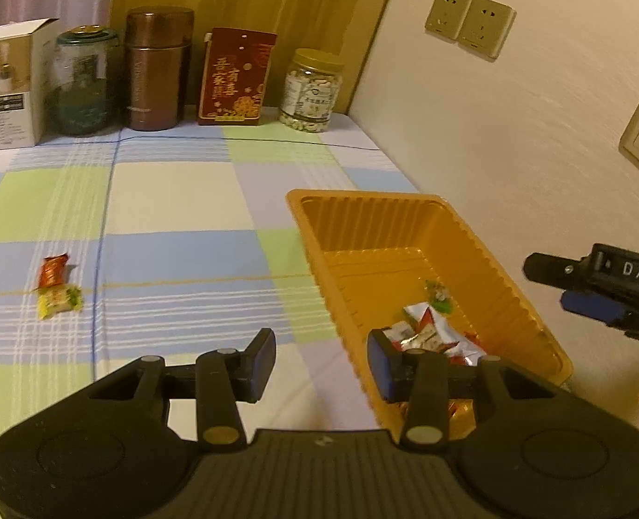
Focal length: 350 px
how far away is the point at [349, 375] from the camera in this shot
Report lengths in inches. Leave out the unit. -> 11.1
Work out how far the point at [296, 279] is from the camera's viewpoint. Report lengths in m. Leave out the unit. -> 0.345
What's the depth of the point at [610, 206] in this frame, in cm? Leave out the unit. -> 27.2
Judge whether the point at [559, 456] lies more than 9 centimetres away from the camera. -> No
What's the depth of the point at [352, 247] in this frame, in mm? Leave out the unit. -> 392
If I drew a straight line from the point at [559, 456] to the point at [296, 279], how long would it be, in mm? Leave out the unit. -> 307
